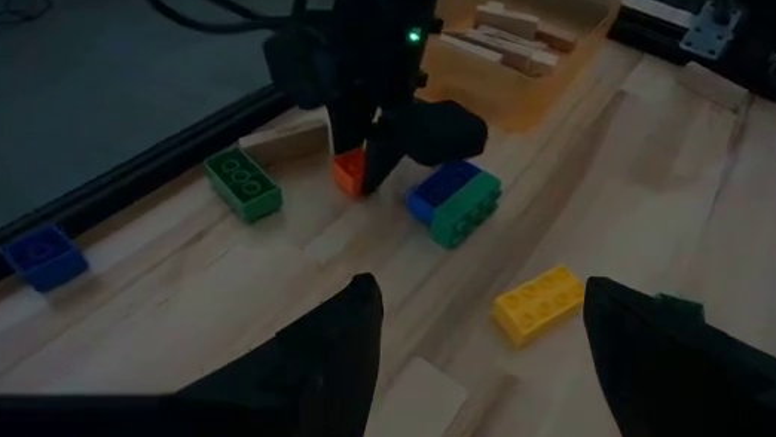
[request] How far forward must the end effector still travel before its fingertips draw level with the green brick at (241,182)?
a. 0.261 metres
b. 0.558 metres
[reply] a
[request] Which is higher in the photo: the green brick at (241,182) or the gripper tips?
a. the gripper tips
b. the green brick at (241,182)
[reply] b
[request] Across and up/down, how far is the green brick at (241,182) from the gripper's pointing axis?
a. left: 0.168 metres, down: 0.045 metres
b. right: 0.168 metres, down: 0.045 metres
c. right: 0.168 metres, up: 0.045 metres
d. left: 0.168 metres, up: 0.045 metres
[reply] a
